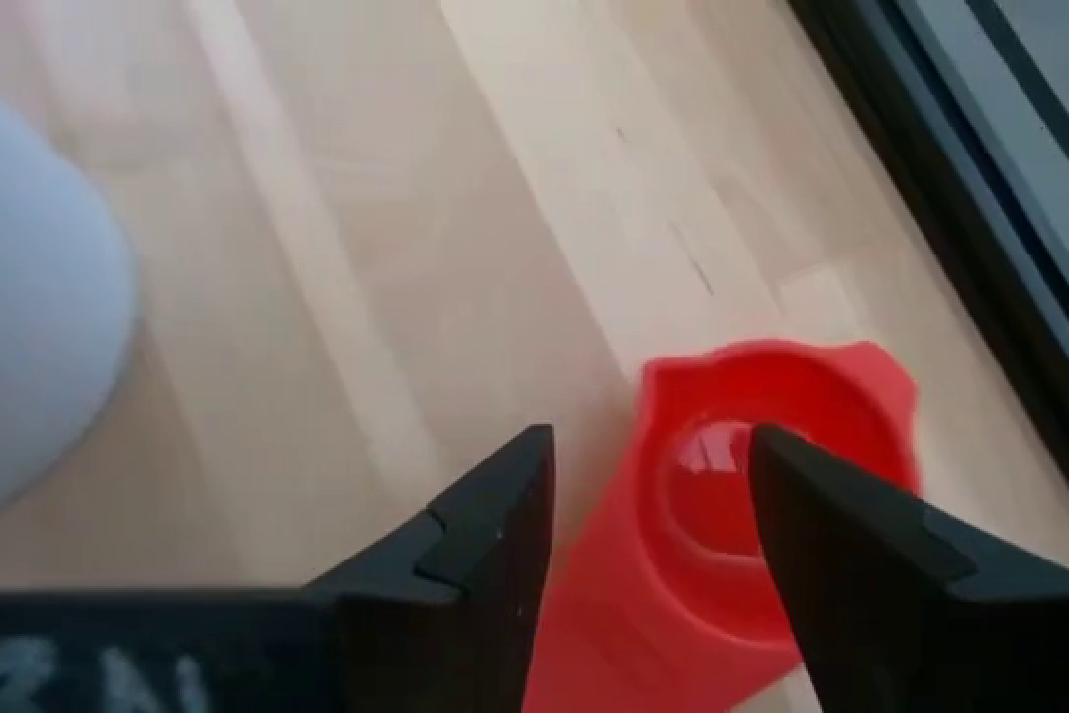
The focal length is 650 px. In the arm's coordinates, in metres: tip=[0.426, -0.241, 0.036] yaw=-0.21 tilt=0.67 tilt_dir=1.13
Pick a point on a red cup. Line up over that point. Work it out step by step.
Red cup: at (703, 511)
Going straight down, the gripper lands at: (631, 478)
Gap right in the picture ≈ 0.019 m
Gap up in the picture ≈ -0.005 m
Picture right, in the arm's axes = (cos(yaw), sin(yaw)) = (cos(-0.21), sin(-0.21)) = (0.978, -0.208)
Picture up, in the arm's axes = (-sin(yaw), cos(yaw)) = (0.208, 0.978)
Move = gap right * picture right + gap up * picture up = 0.019 * (0.978, -0.208) + (-0.005) * (0.208, 0.978) = (0.018, -0.009) m
New position = tip + move = (0.426, -0.241) + (0.018, -0.009) = (0.444, -0.250) m
Length of the move = sqrt(0.018^2 + (-0.009)^2) = 0.02012 m
Lined up before the move (within 0.02 m)? 0.02012 >= 0.02, so no
